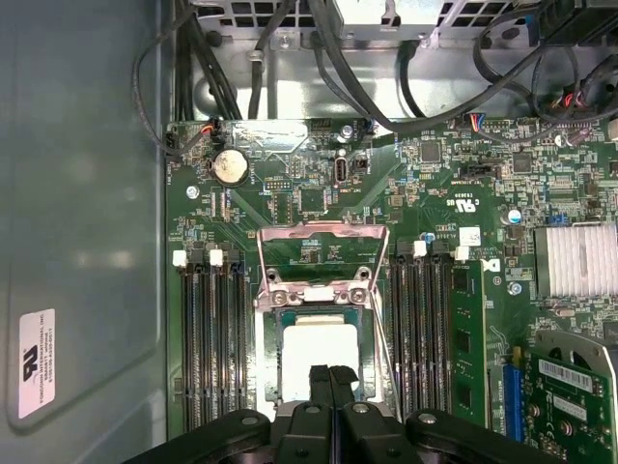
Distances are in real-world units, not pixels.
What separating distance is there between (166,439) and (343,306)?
0.130 metres

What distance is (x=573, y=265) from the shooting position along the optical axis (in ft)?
0.740

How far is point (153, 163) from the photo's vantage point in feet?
0.716

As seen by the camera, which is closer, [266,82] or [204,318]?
[204,318]

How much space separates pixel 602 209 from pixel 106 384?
0.292 metres

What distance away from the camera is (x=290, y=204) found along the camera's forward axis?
23.3cm

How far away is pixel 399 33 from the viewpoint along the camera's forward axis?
0.537 ft

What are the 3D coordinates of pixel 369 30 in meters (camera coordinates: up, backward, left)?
(0.087, -0.161, -0.026)

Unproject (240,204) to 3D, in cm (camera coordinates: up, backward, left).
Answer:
(1.9, -23.2, 4.0)

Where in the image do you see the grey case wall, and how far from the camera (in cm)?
(78, 214), 14.2 cm

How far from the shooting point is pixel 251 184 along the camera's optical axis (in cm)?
23.3

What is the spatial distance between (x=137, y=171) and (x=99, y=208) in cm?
4.5

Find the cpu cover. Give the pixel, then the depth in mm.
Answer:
[323,233], 234 mm

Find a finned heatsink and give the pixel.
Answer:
(575,262)

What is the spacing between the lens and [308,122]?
23.6 centimetres

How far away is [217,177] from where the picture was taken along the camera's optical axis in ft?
0.746

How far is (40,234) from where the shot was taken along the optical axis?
0.393 feet

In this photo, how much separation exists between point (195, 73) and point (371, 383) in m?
0.225

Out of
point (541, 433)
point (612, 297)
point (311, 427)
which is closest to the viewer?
point (311, 427)
